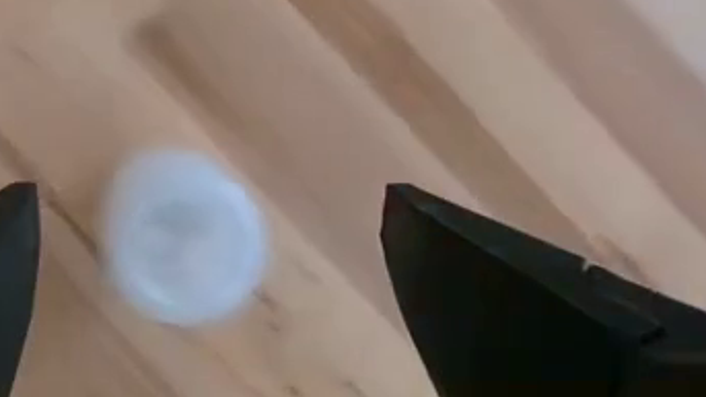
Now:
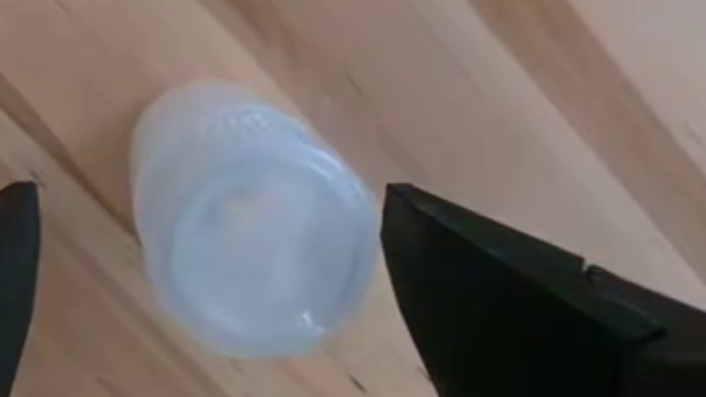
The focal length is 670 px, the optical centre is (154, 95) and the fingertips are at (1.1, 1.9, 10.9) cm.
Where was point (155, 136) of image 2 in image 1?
[126, 187]
